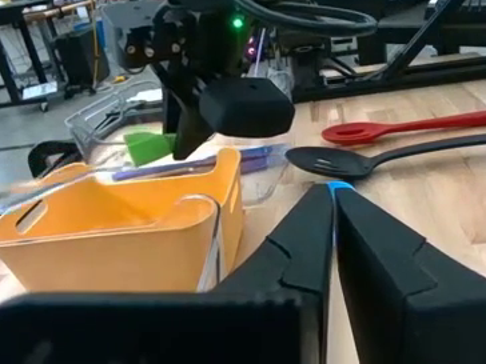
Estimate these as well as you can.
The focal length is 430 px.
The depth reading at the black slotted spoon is 0.507 m.
